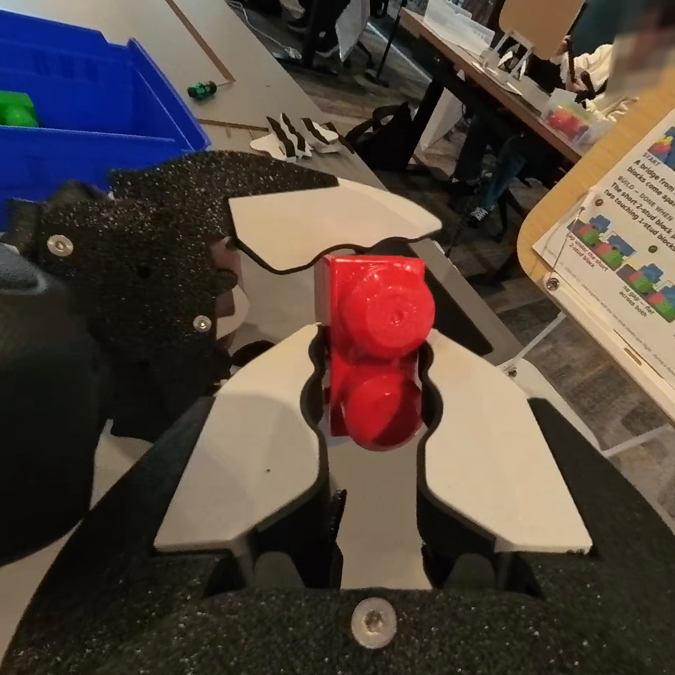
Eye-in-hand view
Prompt: So how far away from us is the instruction sheet at pixel (656, 251) in this picture? A rough figure will do. Answer in a sentence.
Response: The range from the camera to the instruction sheet at pixel (656, 251) is 31 cm.

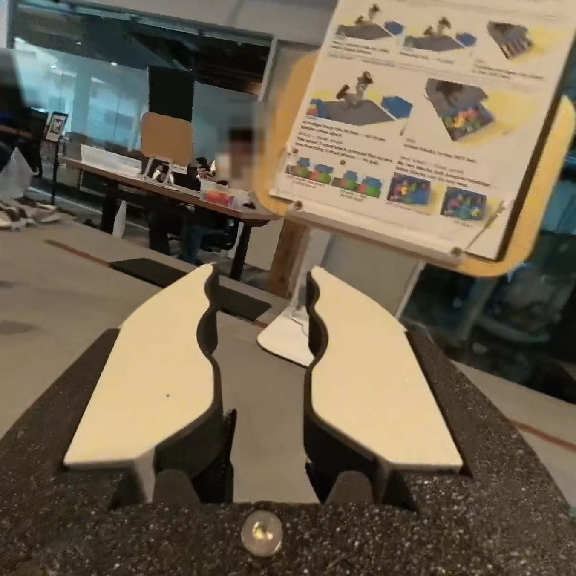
Prompt: So how far away from us is the point at (354, 386) in this picture? A rough figure will do. Answer in a sentence.
Response: The range from the camera to the point at (354, 386) is 8 cm.

